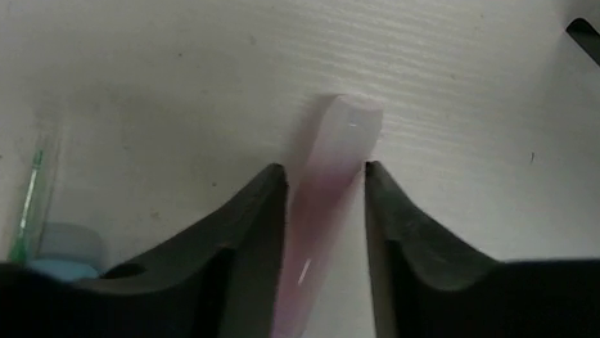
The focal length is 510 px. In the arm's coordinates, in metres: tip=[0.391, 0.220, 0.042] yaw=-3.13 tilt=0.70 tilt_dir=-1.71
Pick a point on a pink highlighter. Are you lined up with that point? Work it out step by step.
Pink highlighter: at (338, 133)
Going straight down, the gripper lands at: (322, 163)
Offset right in the picture ≈ 0.005 m
Offset up in the picture ≈ 0.009 m
Picture right, in the arm's axes = (cos(yaw), sin(yaw)) = (cos(-3.13), sin(-3.13)) = (-1.000, -0.012)
Picture up, in the arm's axes = (-sin(yaw), cos(yaw)) = (0.012, -1.000)
Move = offset right * picture right + offset up * picture up = 0.005 * (-1.000, -0.012) + 0.009 * (0.012, -1.000) = (-0.005, -0.009) m
New position = tip + move = (0.391, 0.220) + (-0.005, -0.009) = (0.386, 0.211) m
Length of the move = sqrt((-0.005)^2 + (-0.009)^2) = 0.010 m
Lined up (within 0.02 m)? 0.010 < 0.02, so yes
